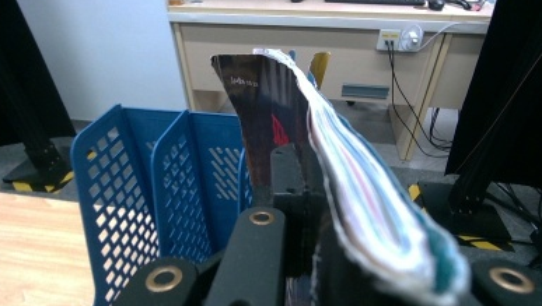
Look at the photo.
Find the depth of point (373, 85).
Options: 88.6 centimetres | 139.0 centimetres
139.0 centimetres
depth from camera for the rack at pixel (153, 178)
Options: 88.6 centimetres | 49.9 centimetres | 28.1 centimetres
28.1 centimetres
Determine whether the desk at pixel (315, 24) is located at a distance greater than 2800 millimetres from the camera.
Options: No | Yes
No
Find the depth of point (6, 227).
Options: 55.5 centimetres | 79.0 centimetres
55.5 centimetres
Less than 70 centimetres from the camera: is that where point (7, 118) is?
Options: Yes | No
No
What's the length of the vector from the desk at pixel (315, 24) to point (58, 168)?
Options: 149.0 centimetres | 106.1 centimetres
149.0 centimetres
